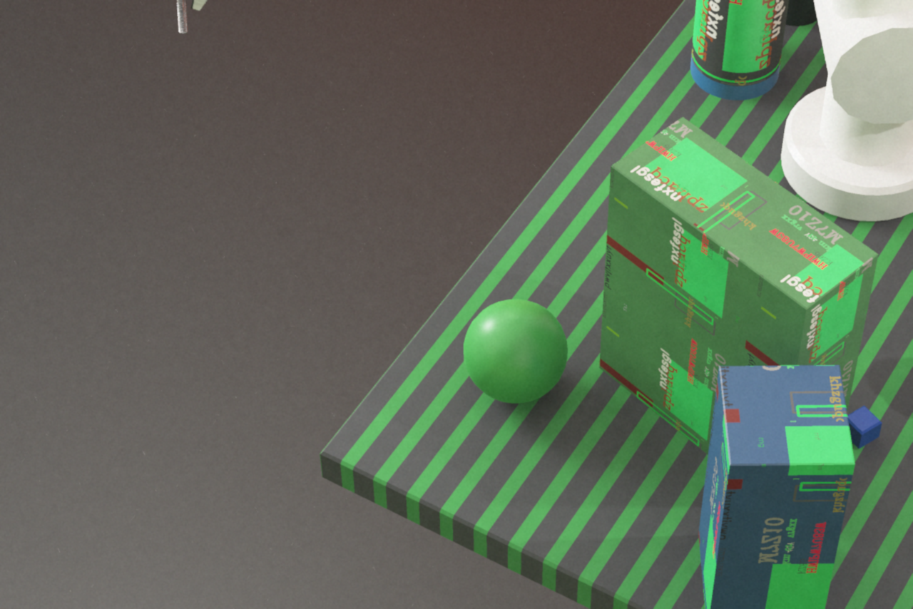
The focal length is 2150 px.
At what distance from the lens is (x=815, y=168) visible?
156.0 cm

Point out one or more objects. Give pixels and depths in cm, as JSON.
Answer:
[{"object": "cube", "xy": [863, 426], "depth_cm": 142.6}]

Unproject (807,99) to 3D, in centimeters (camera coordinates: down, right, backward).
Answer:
(-15.3, 26.2, -160.8)

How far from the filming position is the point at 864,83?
4.850 feet

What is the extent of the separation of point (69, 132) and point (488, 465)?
1659 millimetres

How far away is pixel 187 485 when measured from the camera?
8.400 ft

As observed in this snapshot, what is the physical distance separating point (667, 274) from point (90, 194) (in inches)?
65.15

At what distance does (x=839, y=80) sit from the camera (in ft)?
4.840

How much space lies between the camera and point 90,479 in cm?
256.9

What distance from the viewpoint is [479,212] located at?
9.346 ft

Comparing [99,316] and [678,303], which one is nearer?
[678,303]

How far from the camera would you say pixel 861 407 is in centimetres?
143.8

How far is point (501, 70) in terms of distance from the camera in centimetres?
302.9

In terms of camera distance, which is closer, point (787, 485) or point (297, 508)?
point (787, 485)

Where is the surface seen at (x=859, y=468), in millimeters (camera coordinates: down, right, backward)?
(109, 267, -1425)

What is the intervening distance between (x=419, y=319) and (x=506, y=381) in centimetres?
130.8

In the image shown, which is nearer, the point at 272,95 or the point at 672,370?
the point at 672,370

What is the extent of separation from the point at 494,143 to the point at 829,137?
1.390m
